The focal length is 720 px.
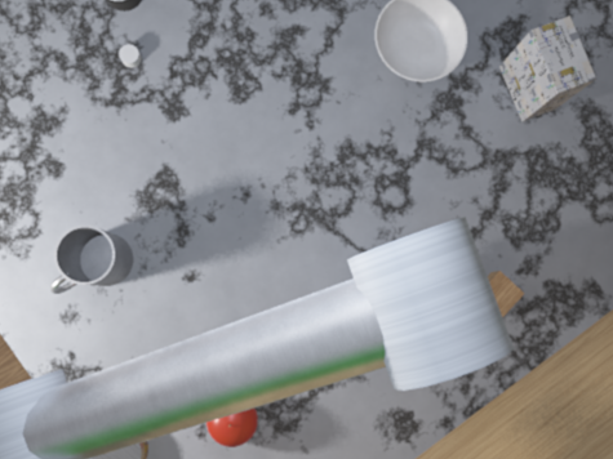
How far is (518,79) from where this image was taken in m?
1.113

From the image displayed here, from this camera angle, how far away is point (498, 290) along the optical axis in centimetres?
108.1

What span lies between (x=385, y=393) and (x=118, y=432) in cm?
63.7

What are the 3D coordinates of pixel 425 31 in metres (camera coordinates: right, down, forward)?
(0.191, -0.319, 1.168)

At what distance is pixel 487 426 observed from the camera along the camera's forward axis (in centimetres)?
102.0

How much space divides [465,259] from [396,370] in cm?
8.1

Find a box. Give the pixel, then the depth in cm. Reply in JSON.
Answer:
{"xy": [546, 68], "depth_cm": 100.5}

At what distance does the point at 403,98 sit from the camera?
116.1cm

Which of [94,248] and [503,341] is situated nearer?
[503,341]

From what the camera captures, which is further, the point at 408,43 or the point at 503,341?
the point at 408,43

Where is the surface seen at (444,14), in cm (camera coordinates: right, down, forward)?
(21.9, -34.0, 115.0)

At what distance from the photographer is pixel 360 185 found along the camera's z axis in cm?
114.6

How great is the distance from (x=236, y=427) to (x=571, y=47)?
0.718 meters

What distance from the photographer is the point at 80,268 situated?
1.117m

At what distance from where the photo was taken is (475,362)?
42.7cm

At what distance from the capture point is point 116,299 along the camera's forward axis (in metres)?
1.124

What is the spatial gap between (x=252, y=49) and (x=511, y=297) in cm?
56.1

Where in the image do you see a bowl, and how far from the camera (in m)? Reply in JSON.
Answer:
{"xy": [421, 36], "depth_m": 1.167}

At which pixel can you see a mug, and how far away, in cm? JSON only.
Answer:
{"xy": [90, 258], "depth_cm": 112.6}
